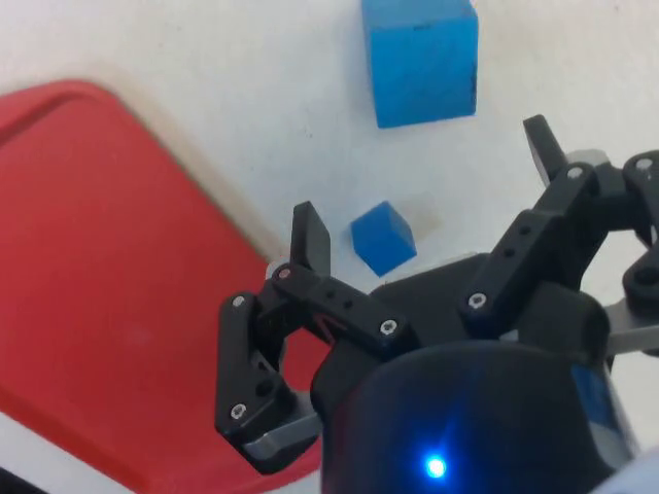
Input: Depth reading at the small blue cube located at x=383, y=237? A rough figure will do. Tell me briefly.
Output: Its depth is about 0.38 meters.
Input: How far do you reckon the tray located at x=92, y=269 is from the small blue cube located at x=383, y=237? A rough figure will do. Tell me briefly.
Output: Approximately 0.20 meters.
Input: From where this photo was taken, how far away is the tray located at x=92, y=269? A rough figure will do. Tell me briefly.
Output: Estimated at 0.42 meters.
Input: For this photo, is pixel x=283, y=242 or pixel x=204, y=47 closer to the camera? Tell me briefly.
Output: That would be pixel x=204, y=47.
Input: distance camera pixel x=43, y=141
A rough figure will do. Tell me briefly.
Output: Around 0.36 meters.
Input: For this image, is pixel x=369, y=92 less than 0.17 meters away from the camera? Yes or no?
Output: no
